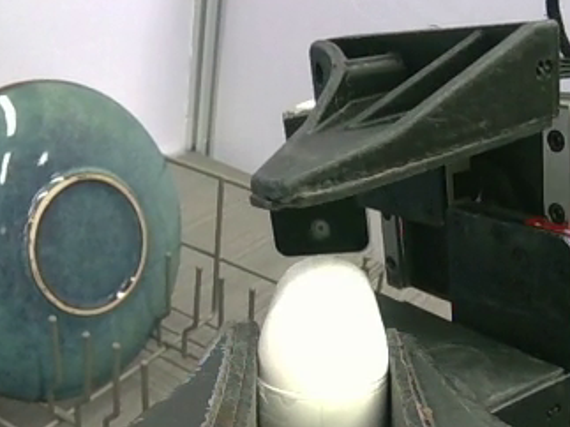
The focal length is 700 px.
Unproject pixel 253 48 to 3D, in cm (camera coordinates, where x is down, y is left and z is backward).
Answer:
(-21.9, 4.1, -94.7)

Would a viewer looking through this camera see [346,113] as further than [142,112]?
No

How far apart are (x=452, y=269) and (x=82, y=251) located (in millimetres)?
302

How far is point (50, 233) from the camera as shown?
1.428 feet

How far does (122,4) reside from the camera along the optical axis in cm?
84.6

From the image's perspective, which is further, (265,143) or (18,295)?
(265,143)

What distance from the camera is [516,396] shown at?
0.170 m

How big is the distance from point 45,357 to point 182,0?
609mm

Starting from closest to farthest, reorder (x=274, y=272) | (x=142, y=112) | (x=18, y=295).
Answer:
(x=18, y=295), (x=274, y=272), (x=142, y=112)

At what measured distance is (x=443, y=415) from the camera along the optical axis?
3.60 inches

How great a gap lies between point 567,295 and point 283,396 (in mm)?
96

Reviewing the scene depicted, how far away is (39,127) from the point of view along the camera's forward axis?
1.440ft

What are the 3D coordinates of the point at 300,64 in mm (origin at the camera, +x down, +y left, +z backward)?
(-192, -22, -912)

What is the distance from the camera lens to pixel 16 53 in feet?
2.466

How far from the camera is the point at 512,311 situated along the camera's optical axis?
19.5cm

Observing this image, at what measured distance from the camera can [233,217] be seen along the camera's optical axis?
2.717 feet

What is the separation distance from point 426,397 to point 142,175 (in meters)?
0.420

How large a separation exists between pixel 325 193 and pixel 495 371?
83 mm

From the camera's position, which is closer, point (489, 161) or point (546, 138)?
point (546, 138)

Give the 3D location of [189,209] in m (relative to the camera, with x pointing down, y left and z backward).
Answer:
(-0.004, 0.111, -0.833)

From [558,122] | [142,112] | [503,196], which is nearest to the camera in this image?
[558,122]

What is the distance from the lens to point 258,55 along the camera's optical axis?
3.106 feet

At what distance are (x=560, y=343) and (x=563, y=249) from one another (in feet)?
0.090
